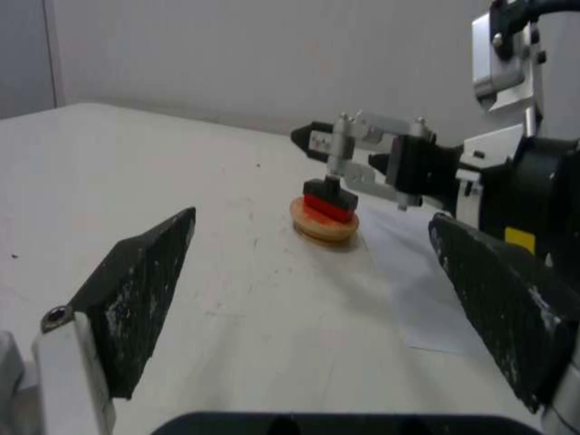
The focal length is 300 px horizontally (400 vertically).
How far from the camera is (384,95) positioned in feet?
1.923

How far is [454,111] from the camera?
22.26 inches

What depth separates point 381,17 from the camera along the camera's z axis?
554 mm

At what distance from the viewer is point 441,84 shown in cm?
55.4

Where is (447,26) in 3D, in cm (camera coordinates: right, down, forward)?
(28.5, -26.1, 52.9)

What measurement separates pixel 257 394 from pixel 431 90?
1.794ft

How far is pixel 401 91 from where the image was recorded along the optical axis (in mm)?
574

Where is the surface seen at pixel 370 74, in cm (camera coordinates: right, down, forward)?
(15.8, -21.4, 58.5)

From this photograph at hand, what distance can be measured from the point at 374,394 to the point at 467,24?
56.2cm

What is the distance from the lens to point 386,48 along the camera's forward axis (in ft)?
1.850

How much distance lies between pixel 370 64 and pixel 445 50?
0.444 feet

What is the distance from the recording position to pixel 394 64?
1.858ft

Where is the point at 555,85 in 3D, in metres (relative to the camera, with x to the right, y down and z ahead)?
(0.505, -0.189, 0.555)

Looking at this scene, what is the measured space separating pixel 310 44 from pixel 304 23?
1.26 inches

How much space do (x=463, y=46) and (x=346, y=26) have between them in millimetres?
217

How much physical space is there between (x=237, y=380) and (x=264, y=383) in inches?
0.66

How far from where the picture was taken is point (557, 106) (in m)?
0.565

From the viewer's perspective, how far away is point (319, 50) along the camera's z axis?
595 mm
